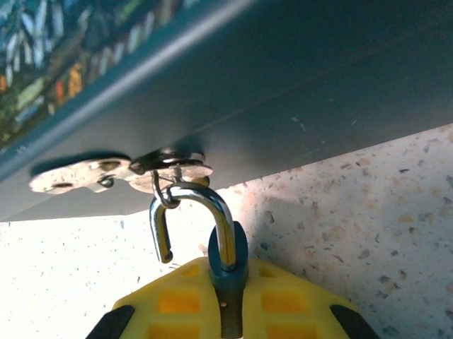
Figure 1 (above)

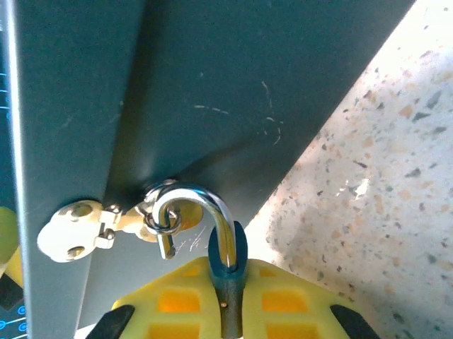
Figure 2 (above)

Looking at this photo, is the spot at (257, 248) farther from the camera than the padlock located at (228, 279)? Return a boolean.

true

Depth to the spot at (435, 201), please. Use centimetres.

about 6.1 centimeters

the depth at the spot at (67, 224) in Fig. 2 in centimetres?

about 6.1 centimeters

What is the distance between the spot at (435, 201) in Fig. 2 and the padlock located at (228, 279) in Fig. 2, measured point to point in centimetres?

about 5.2 centimeters

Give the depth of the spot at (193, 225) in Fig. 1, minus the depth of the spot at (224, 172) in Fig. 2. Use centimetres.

3.6 centimeters

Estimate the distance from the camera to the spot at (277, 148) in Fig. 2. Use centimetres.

about 8.3 centimeters

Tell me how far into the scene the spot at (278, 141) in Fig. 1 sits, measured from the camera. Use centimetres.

about 6.7 centimeters

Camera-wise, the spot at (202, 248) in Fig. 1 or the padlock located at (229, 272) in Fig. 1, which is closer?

the padlock located at (229, 272) in Fig. 1

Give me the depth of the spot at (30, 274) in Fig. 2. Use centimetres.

about 7.1 centimeters

